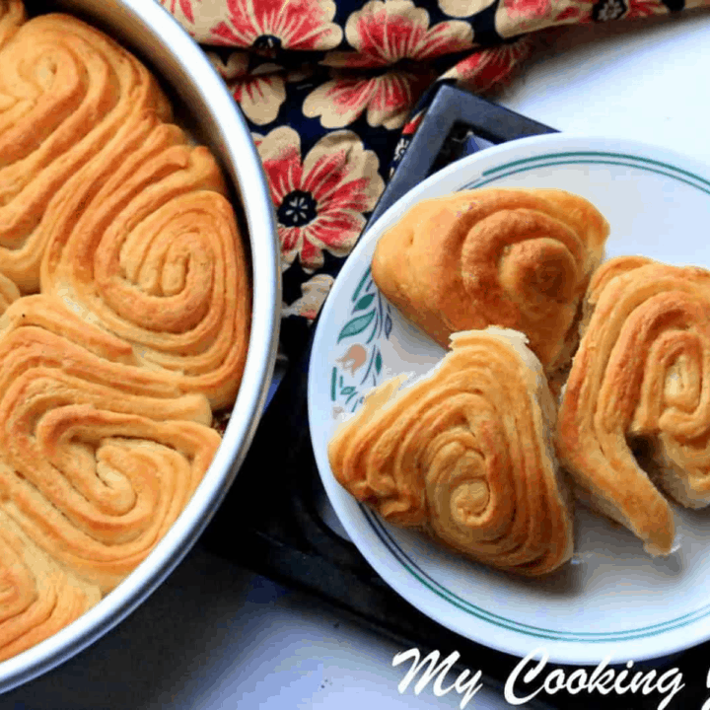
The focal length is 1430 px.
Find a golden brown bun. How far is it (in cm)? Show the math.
Pixel: (162, 265)
Edge pixels: (124, 161), (215, 407)
Span in the image = √((215 - 124)² + (407 - 161)²) = 262 px
Actual span ≈ 9.0 cm
Distance = focal length · actual span / span in the image = 1430 · 9.0 / 262 = 49.1 cm
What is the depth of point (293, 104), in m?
0.58
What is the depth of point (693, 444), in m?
0.50
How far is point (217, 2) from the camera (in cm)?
56.6
